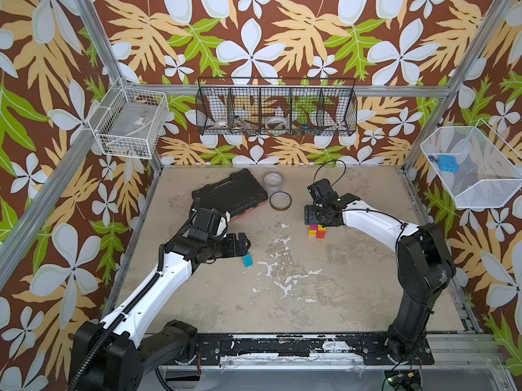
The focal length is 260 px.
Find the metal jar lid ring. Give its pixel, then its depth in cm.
(278, 199), 110.5 cm
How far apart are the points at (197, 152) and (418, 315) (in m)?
1.025
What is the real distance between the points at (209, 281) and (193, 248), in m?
0.364
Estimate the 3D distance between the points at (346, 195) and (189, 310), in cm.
61.0
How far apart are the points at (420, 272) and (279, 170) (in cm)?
81.4
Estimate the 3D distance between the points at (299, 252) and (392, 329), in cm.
38.1
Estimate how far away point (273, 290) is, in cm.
86.8
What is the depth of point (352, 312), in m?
0.830
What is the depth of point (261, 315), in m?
0.824
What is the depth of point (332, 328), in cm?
80.0
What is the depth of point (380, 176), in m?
1.217
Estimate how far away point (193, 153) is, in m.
1.205
